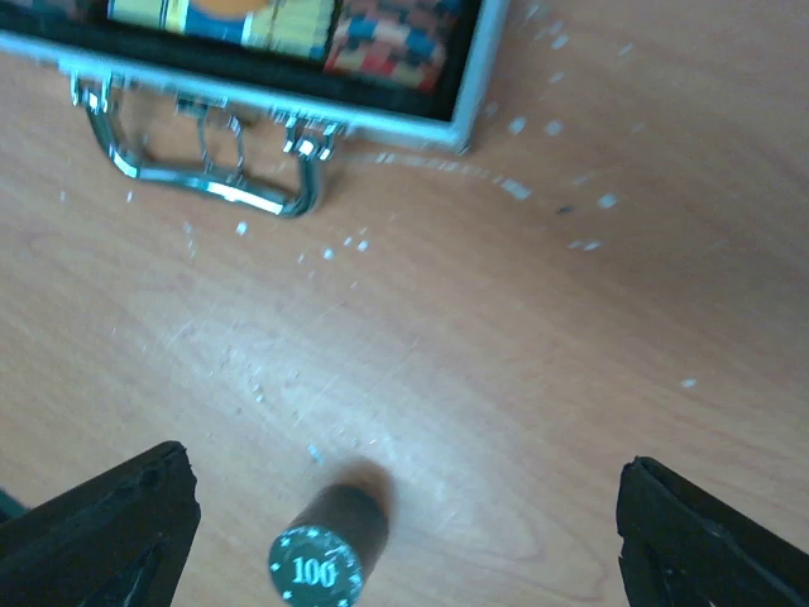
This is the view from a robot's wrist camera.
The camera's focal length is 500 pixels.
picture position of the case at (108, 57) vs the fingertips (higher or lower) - higher
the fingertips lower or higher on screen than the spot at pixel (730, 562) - higher
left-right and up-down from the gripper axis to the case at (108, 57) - left: 11.6cm / up: 6.9cm
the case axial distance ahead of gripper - 13.7cm
